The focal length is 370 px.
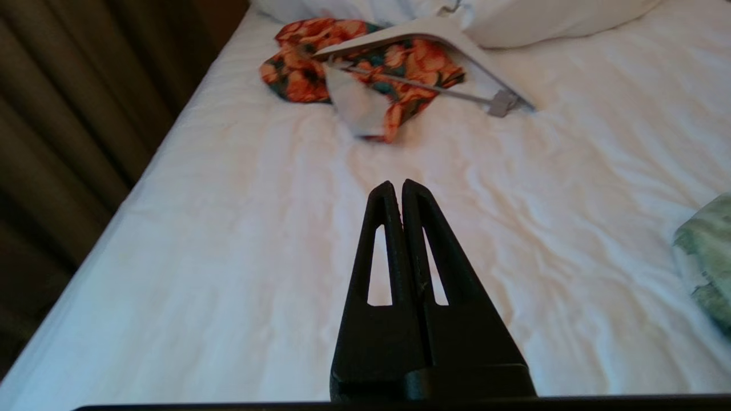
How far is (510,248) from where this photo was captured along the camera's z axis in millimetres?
426

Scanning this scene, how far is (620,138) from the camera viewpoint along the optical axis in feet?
1.751

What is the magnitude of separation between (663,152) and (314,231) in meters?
0.489

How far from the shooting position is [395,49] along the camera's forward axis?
716 millimetres

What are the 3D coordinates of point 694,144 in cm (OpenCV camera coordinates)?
(45.5, -9.3, 50.2)

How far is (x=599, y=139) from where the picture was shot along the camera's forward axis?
1.766 feet

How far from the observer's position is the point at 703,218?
0.375m

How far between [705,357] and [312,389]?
0.346 metres

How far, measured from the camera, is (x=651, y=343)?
13.09 inches

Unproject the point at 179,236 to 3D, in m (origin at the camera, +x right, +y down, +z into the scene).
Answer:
(-0.235, 0.031, 0.465)

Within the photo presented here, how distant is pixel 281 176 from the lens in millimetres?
547

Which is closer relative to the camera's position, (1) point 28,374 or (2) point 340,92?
(1) point 28,374

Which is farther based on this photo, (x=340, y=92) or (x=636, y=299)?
(x=340, y=92)

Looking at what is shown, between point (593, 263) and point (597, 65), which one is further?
point (597, 65)

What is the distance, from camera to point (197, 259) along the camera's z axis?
0.438m

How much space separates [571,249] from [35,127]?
1.201 meters

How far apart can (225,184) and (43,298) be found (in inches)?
32.07

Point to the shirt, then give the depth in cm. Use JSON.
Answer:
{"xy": [709, 263], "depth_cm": 35.0}
